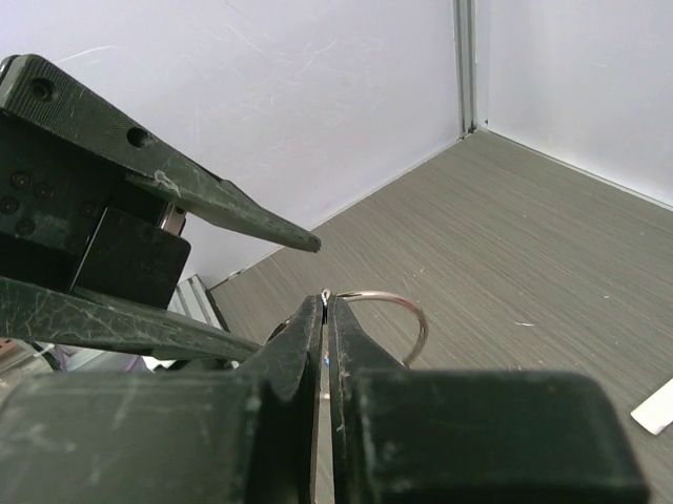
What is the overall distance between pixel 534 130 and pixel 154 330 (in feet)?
2.959

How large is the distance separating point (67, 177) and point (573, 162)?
2.901ft

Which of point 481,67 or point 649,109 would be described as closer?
point 649,109

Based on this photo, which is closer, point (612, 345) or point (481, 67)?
point (612, 345)

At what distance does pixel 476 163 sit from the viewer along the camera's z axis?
2.894 feet

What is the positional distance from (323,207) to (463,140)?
1.182 ft

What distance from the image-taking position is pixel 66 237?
0.528ft

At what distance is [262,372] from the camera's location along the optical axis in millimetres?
81

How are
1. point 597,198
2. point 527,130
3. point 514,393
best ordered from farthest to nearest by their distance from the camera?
point 527,130 > point 597,198 > point 514,393

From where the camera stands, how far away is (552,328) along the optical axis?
1.903 feet

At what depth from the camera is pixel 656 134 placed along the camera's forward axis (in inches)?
25.44

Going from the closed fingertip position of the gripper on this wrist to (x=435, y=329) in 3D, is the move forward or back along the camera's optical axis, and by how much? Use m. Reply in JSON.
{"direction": "forward", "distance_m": 0.480}

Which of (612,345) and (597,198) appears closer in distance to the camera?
(612,345)

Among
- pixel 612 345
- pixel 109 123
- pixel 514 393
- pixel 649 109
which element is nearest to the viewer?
pixel 514 393

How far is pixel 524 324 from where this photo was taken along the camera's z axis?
23.44 inches

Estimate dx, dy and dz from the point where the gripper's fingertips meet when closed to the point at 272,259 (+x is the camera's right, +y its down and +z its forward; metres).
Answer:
(-0.115, -0.012, 0.689)

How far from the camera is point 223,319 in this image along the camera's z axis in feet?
2.494

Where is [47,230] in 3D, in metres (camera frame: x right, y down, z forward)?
(-0.108, -0.010, 0.156)

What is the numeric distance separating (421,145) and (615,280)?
52.0cm

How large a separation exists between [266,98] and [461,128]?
50.8 cm

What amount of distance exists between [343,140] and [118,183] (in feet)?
2.407

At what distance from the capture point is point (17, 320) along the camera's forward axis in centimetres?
13.6

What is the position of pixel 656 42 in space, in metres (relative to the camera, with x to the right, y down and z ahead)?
(0.463, -0.305, 0.583)

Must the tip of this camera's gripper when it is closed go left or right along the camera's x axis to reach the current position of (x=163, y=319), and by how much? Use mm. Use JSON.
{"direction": "left", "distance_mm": 60}

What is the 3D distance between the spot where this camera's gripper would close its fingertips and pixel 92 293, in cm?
8.8

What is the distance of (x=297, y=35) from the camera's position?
0.706m

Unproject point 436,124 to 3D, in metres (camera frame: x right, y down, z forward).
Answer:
(0.249, -0.311, 0.965)
